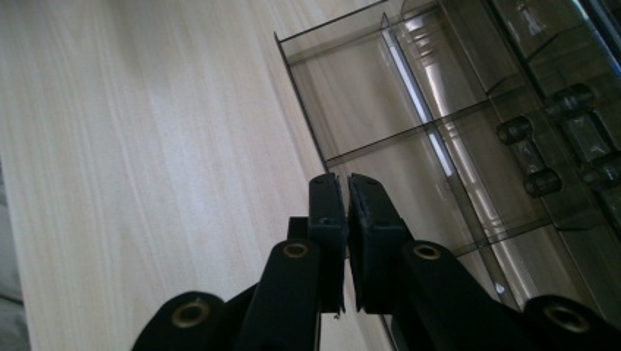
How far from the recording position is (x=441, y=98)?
0.20m

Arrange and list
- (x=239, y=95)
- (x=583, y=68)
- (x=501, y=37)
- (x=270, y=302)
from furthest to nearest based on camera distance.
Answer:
1. (x=239, y=95)
2. (x=501, y=37)
3. (x=583, y=68)
4. (x=270, y=302)

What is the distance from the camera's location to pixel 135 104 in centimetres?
21.2

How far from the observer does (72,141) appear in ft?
0.69

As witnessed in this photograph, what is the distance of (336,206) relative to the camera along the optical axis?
0.08 metres

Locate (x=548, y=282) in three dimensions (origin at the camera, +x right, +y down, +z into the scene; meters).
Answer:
(0.134, 0.061, 0.177)

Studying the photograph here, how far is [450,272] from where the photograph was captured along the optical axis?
0.06 metres

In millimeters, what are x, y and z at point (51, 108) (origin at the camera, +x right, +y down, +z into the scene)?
(-176, -45, 216)

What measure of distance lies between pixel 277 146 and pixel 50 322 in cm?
17.4

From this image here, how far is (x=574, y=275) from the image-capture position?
0.18m

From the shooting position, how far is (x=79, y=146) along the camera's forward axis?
0.687 feet

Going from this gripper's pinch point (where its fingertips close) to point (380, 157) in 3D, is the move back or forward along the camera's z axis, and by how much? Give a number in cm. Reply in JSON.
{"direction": "forward", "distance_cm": 8.3}

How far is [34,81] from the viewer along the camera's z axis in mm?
220

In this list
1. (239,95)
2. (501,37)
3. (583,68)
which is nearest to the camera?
(583,68)

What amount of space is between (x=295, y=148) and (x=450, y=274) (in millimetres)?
149

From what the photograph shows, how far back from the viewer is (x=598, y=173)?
101 millimetres

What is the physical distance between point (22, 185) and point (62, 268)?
6.3 centimetres

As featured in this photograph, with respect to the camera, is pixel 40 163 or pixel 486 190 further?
pixel 40 163

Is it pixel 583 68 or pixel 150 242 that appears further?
pixel 150 242

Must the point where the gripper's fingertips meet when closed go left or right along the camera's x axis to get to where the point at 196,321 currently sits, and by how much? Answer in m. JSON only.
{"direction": "left", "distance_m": 0.027}

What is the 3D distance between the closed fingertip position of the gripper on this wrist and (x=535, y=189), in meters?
0.09

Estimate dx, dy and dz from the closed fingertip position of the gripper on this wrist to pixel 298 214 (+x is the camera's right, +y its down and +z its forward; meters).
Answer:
(-0.016, 0.017, 0.080)

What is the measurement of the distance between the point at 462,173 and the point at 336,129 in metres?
0.08

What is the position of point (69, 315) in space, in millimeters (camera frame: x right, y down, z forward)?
(-146, 85, 192)

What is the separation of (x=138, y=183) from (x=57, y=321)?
9.4 centimetres

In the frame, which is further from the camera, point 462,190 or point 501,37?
point 462,190

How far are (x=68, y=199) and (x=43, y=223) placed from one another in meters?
0.02
